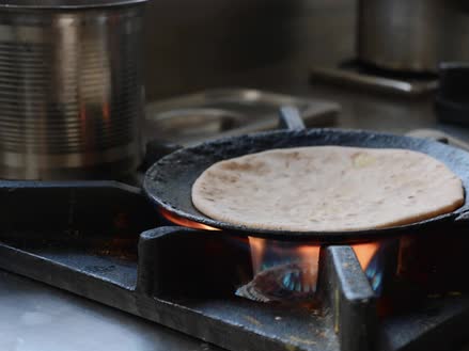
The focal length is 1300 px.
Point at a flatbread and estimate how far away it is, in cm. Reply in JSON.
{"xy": [327, 189], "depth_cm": 96.1}
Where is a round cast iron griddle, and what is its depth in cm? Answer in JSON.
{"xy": [201, 157], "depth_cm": 99.4}
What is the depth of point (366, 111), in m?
1.298
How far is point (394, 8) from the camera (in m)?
1.342
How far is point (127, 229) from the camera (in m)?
0.909
